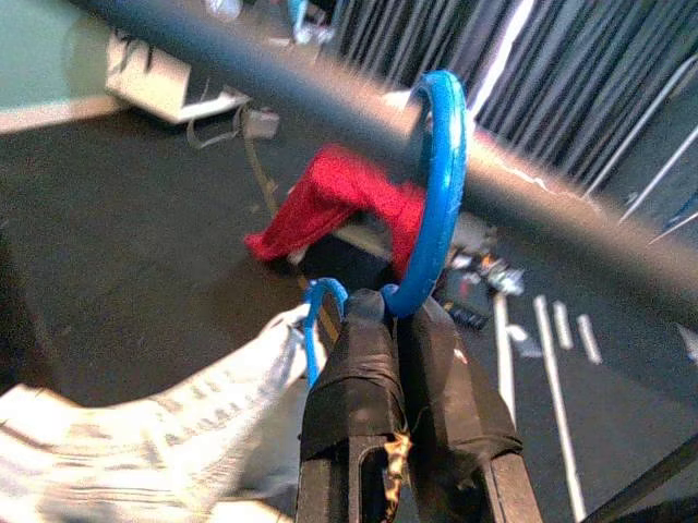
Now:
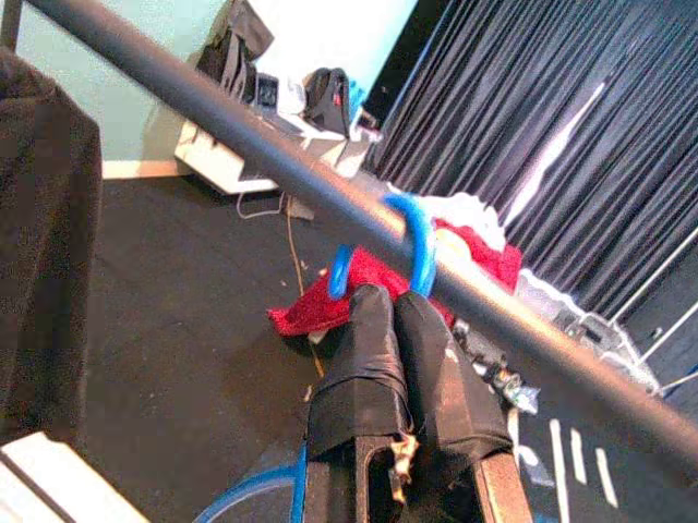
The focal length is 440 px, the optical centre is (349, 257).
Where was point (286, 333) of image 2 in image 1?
[265, 258]
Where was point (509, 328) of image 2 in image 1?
moved
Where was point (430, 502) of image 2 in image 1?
on the gripper
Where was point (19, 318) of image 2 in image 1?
out of view
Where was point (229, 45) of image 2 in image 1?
out of view
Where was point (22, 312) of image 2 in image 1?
out of view
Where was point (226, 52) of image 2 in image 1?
out of view
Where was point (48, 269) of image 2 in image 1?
out of view
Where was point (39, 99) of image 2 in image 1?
out of view
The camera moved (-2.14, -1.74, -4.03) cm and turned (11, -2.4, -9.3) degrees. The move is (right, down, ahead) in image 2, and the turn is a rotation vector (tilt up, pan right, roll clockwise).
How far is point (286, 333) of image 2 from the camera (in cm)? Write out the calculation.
Same point in image 1: (265, 258)
Lens distortion: small
Corrected for the turn = (265, 258) rotated by (-11, 2.4, 9.3) degrees = (277, 331)
Shift in x = 277 − 286 = -9 px, too small to triangulate
Depth by eye ≈ 142.8 cm
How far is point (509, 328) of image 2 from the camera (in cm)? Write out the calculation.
Same point in image 1: it moved, so can't triangulate
Depth by eye ≈ 14.0 cm
